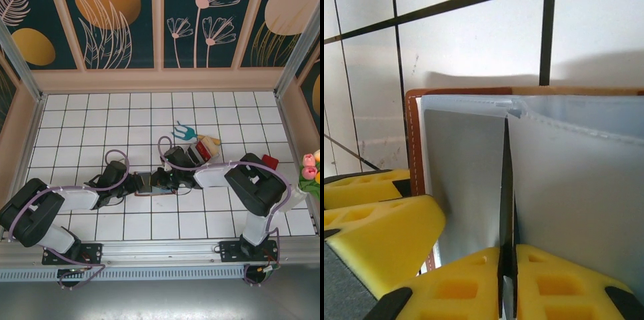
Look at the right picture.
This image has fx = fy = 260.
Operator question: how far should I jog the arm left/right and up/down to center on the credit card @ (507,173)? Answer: left by 0.0 in / up by 1.2 in
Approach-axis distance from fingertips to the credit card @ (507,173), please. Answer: about 0.3 in
